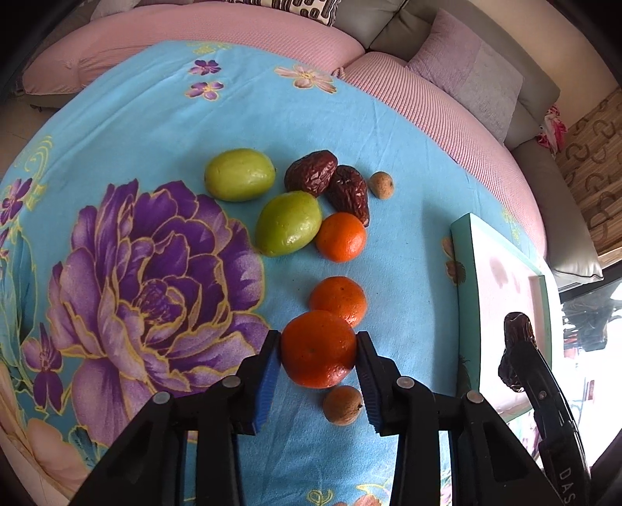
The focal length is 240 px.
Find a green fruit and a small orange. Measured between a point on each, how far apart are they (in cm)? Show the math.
Green fruit: pixel (243, 174), depth ≈ 14.0 cm
Small orange: pixel (342, 236), depth ≈ 15.4 cm
Offset across the image ≈ 7.6 cm
Depth offset = 15.4 - 14.0 = 1.4 cm
Straight-line distance = √(offset across the image² + depth offset²) = √(7.6² + 1.4²) = 7.7 cm
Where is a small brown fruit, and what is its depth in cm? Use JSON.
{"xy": [342, 404], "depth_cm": 12.8}
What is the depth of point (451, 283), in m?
0.214
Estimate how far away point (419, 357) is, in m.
0.173
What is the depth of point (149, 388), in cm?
10.1
